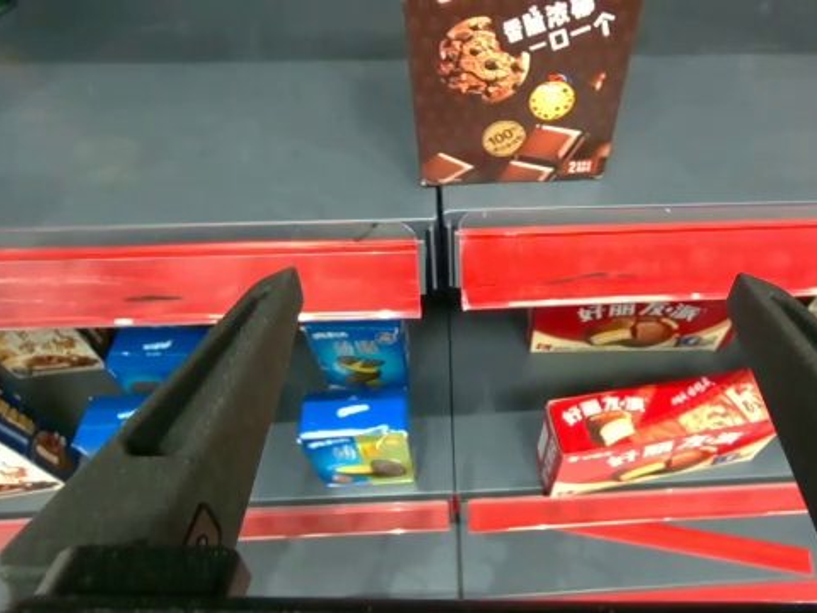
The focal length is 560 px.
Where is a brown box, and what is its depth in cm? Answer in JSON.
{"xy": [518, 60], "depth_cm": 23.7}
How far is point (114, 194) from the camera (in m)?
0.271
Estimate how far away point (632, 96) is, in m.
0.325
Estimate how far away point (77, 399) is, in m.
0.626
